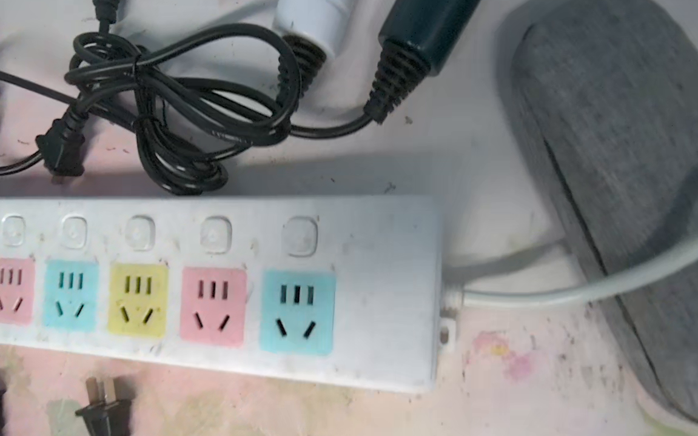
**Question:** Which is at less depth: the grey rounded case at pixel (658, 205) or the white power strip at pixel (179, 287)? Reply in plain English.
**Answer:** The grey rounded case is nearer.

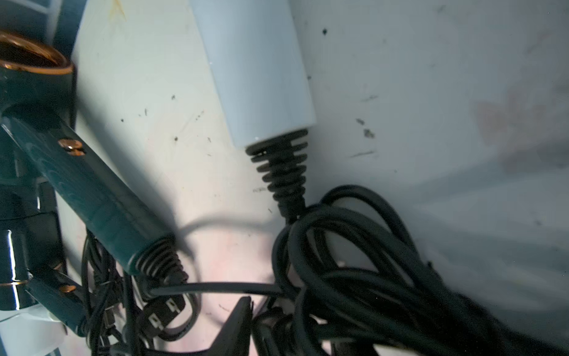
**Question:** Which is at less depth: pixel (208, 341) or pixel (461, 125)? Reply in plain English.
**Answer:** Pixel (461, 125) is nearer.

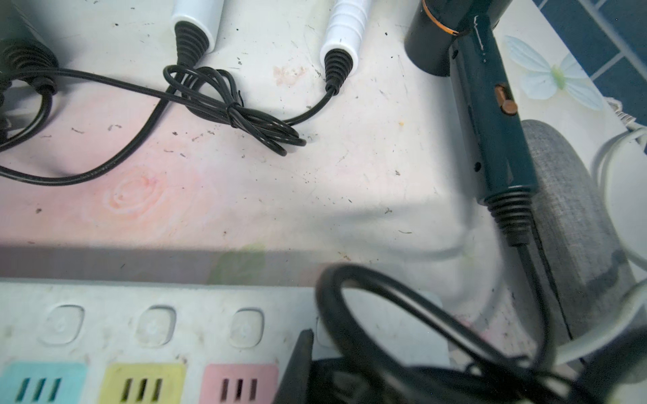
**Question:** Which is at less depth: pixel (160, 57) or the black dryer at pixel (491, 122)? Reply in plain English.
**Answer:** The black dryer at pixel (491, 122) is nearer.

